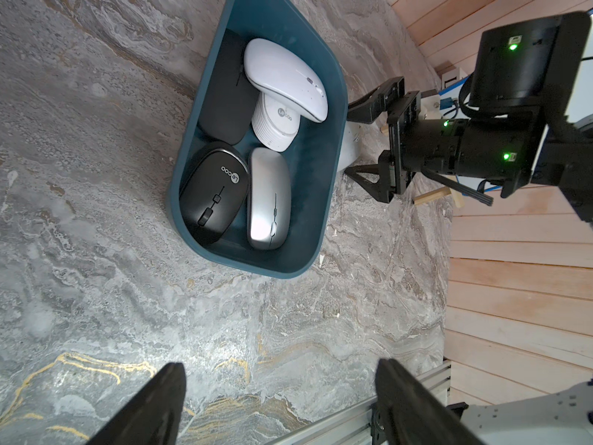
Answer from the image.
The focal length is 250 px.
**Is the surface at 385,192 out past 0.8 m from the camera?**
no

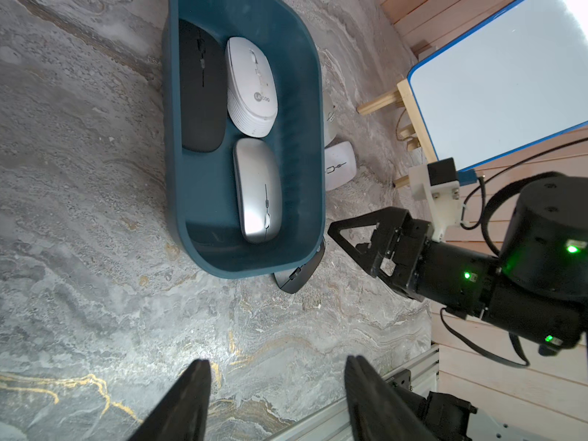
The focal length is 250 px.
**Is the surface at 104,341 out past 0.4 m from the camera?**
no

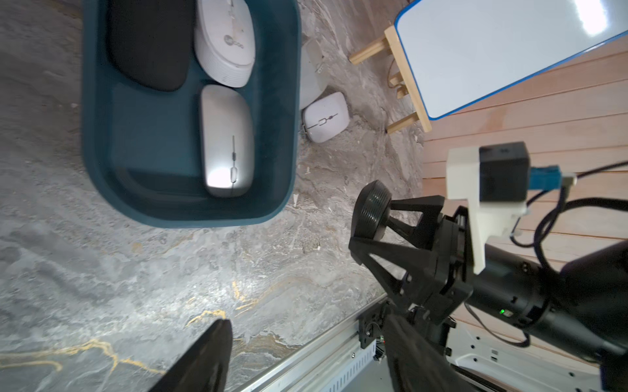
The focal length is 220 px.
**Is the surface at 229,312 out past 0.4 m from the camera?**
no

